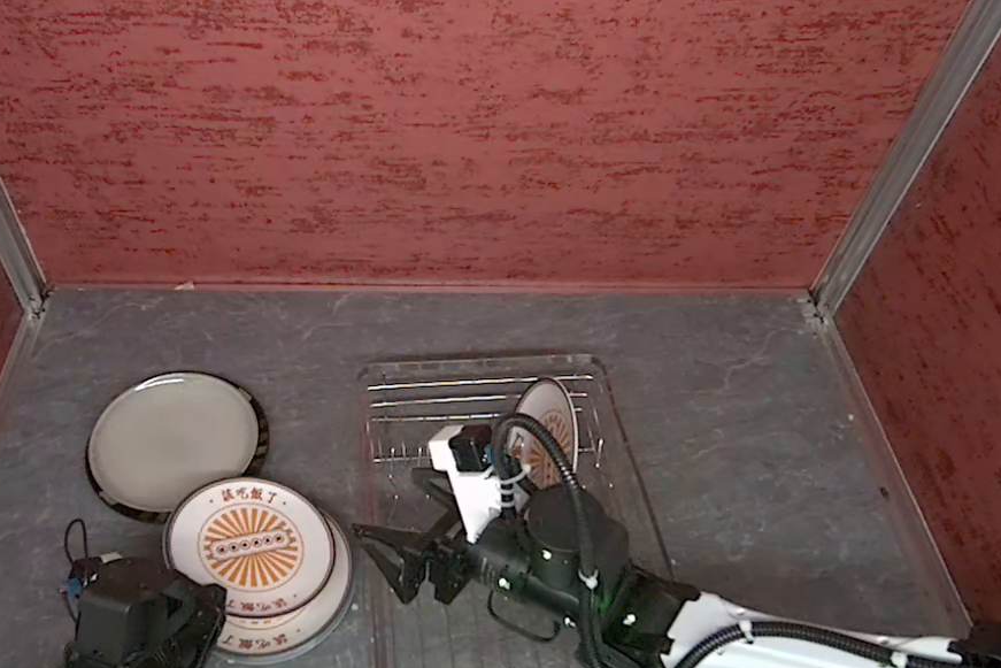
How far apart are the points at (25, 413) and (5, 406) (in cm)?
6.3
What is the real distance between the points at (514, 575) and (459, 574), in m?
0.050
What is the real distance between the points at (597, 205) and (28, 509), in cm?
84.3
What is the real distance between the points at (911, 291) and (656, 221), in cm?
34.2
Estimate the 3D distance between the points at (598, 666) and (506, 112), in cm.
69.2
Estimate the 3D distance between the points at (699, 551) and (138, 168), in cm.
86.6
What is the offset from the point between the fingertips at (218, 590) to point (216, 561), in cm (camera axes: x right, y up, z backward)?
-0.7, 2.4, -2.2
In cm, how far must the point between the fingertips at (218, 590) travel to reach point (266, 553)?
6.9
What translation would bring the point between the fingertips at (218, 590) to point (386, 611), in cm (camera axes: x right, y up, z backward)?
16.9, -3.9, -6.2
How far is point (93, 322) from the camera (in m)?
1.209
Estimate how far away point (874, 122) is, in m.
1.069
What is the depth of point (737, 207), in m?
1.173
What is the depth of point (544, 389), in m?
0.961
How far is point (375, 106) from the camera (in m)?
1.037
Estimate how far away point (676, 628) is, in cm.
59.9
